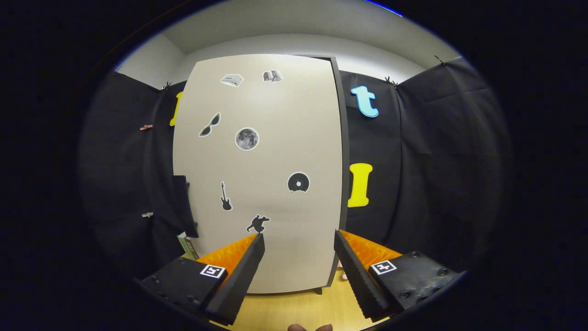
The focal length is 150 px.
[request] Which lies at the greater depth: the spot at (253, 77) or the spot at (398, 205)?
[reply] the spot at (398, 205)
[request] Tell me if the spot at (399, 130) is farther away than the tall beige cabinet door at pixel (257, 174).
[reply] yes
[request] At which pixel can you see the moon, and how far away, in metres?
[reply] (247, 139), 0.24 m
[request] distance the spot at (246, 211) and the spot at (393, 205)
Roughly is fine.
[reply] 0.98 m
[request] Give a pixel on a disc, and its distance along the optical axis in metres.
[reply] (298, 182), 0.25 m
